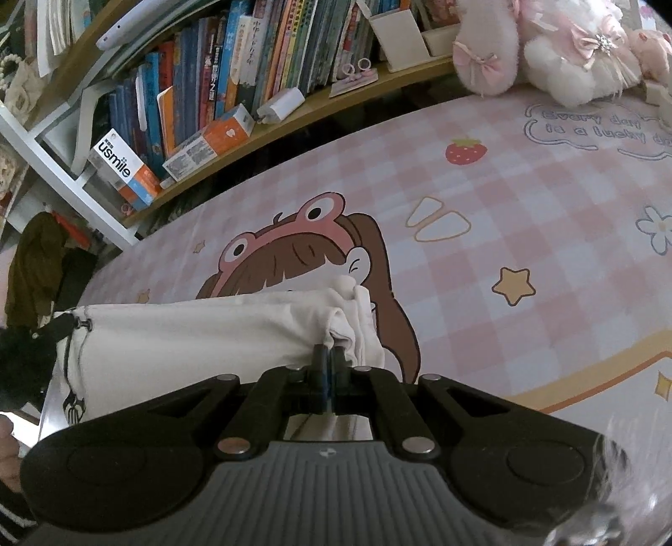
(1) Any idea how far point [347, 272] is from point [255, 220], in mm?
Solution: 150 mm
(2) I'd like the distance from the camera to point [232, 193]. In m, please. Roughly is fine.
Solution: 0.40 m
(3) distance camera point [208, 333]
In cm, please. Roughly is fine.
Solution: 17 cm
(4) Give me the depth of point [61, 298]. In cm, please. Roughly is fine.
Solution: 51 cm
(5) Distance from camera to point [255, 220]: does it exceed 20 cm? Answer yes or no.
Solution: yes
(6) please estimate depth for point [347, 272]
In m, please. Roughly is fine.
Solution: 0.22 m
